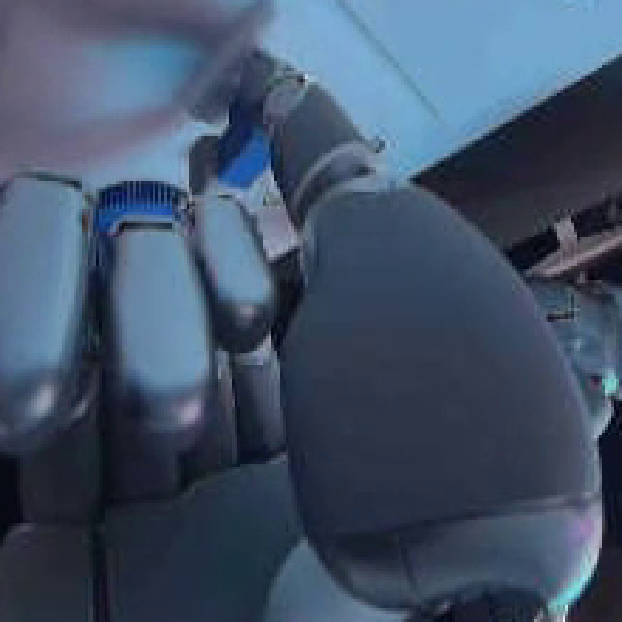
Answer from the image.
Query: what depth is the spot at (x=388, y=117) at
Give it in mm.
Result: Approx. 170 mm
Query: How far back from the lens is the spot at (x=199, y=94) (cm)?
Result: Approx. 12.2 cm
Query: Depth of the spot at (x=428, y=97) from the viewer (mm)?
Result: Approx. 157 mm
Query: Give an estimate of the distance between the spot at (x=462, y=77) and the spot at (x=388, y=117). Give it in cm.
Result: Approx. 3.8 cm
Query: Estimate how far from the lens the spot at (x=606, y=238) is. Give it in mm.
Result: Approx. 1152 mm
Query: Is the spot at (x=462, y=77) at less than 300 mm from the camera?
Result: Yes
